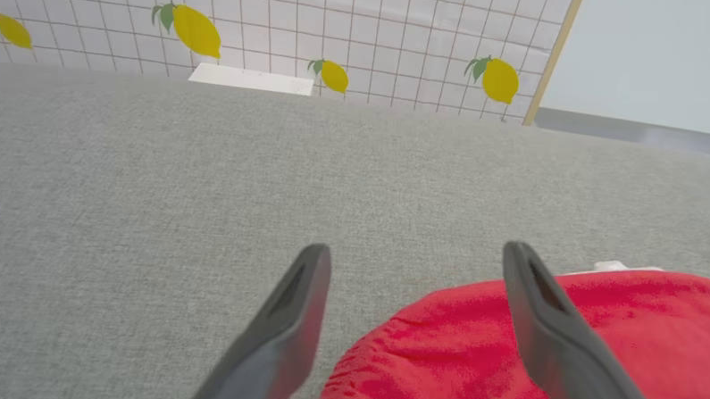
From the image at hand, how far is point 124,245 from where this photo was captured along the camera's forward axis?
229 mm

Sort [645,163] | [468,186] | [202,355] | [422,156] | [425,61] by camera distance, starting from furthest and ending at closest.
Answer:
[425,61]
[645,163]
[422,156]
[468,186]
[202,355]

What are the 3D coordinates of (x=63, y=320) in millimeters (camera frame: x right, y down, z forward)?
(-125, 52, 194)

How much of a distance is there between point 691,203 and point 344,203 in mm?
283

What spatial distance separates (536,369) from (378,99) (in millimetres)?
863

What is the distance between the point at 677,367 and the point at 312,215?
0.196m

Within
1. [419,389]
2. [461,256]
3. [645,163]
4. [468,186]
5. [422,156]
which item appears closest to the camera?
[419,389]

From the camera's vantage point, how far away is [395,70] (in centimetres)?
86.7

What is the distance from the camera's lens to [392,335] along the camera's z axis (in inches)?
7.39

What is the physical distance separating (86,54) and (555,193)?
90.7cm

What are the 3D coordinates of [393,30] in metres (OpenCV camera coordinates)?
(0.072, -0.312, 0.818)

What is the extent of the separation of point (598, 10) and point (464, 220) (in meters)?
0.899

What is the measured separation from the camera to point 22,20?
84.1 centimetres

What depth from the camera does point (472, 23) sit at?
2.624 ft

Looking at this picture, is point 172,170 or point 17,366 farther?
point 172,170

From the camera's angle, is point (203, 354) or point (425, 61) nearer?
point (203, 354)

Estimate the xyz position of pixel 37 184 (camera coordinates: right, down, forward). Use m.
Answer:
(-0.177, -0.008, 0.259)

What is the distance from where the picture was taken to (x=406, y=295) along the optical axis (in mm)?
220

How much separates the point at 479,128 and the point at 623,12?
2.591 ft

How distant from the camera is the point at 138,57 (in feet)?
2.884

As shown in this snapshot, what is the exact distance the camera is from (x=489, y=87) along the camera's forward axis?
0.876 m

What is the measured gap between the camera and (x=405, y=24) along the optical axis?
81.0 centimetres

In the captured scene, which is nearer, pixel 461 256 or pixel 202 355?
pixel 202 355
